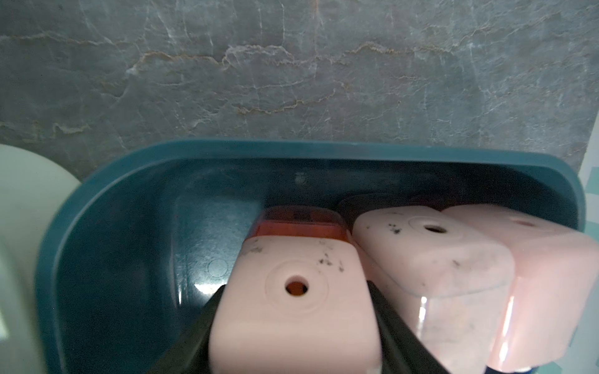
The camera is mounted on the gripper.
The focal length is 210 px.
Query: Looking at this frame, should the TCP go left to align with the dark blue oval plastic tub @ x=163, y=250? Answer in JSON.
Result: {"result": true}
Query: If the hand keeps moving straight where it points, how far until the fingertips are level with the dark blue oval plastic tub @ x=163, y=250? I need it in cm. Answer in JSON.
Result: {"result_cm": 3.2}
